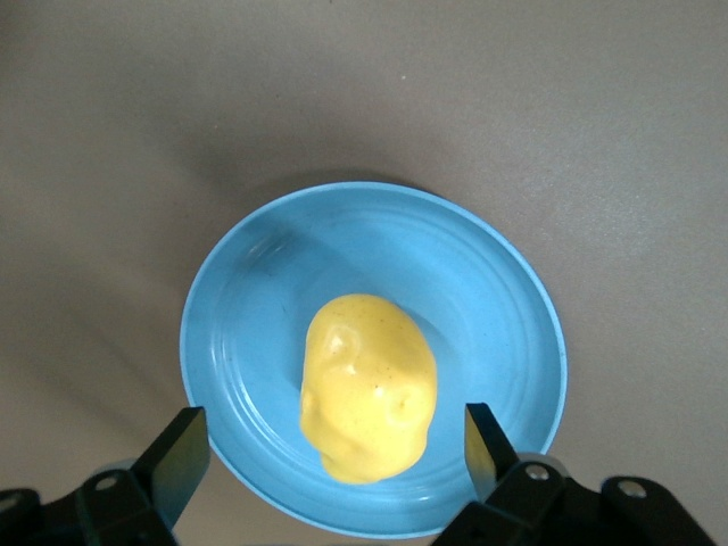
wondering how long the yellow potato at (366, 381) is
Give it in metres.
Roughly 0.087 metres.
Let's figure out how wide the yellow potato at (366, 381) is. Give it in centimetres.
Roughly 6.2 centimetres.
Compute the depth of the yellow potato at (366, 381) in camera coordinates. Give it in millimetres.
Roughly 190 millimetres.
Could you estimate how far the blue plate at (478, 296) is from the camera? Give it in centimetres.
Roughly 21.7 centimetres.
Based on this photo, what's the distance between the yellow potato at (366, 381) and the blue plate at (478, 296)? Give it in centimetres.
Roughly 7.1 centimetres.
